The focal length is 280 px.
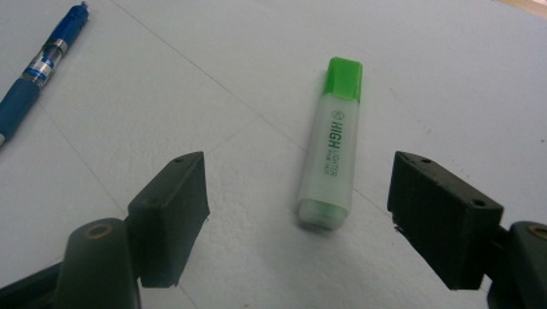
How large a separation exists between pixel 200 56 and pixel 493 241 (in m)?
0.198

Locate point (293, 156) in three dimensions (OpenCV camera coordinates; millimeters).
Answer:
(12, 1, 161)

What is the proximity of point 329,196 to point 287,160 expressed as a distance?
0.037 m

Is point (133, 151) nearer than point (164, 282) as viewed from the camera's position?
No

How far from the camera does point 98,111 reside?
0.169 meters

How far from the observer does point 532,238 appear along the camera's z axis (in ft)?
0.200

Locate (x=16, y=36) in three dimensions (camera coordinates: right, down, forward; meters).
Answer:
(-0.187, -0.086, 0.203)

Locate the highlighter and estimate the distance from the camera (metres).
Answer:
[332, 147], 0.148 metres

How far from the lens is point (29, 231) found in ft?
0.415

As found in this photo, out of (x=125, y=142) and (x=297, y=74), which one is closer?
(x=125, y=142)

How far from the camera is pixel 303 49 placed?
21.9 cm

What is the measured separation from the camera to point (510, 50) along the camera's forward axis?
0.241 m

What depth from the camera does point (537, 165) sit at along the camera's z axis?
0.172 m

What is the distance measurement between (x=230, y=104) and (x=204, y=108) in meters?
0.016

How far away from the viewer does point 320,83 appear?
198 millimetres

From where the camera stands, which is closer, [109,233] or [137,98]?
[109,233]

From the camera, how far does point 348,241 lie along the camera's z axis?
0.136 meters

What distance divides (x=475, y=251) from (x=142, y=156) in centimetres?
15.0
